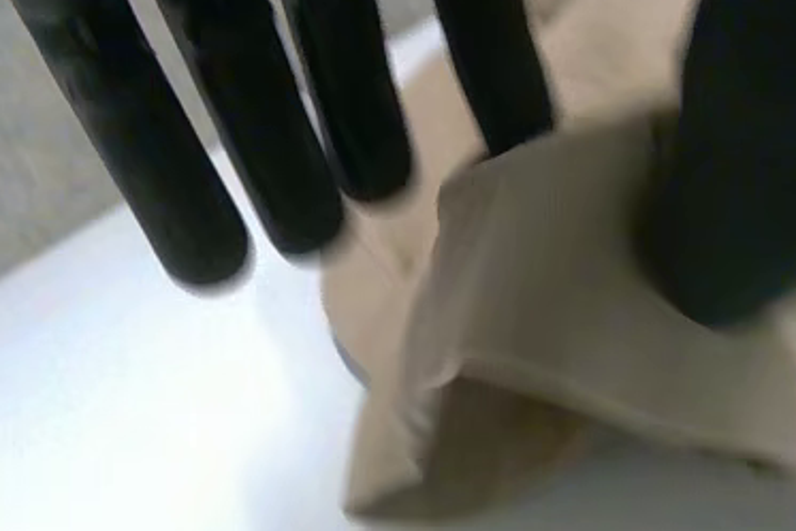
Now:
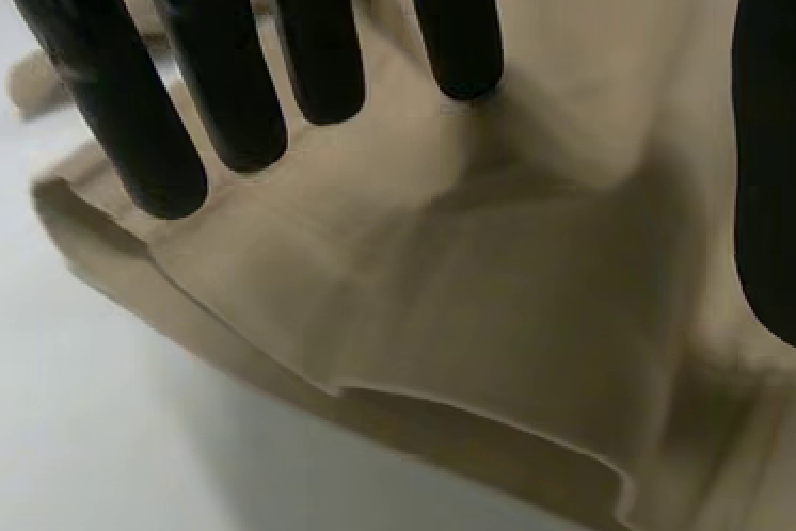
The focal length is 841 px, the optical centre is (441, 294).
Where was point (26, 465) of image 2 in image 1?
out of view
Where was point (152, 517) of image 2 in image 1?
out of view
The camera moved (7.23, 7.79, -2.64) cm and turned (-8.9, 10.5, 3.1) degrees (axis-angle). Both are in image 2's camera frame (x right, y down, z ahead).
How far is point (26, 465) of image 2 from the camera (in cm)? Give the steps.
Same point in image 1: out of view, so can't triangulate
Depth by eye ~ 30.1 cm
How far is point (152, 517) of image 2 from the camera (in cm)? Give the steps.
Same point in image 1: out of view, so can't triangulate
Depth by eye ~ 28.0 cm
